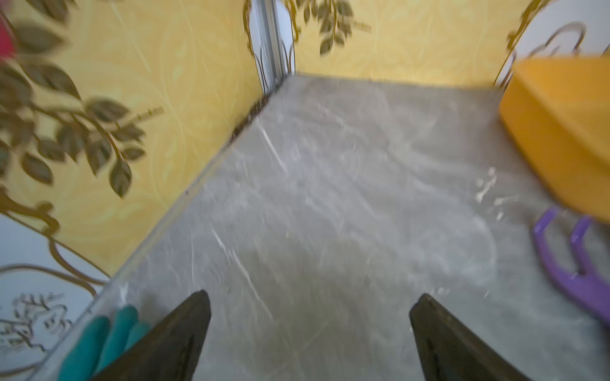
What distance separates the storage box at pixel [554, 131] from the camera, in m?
approximately 0.23 meters

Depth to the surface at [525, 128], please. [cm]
approximately 27 centimeters

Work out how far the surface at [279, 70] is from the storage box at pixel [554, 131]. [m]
approximately 0.50 meters

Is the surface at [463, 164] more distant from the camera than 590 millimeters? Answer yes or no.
no

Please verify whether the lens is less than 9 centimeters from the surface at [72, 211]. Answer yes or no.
no

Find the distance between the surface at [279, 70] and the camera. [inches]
approximately 21 inches

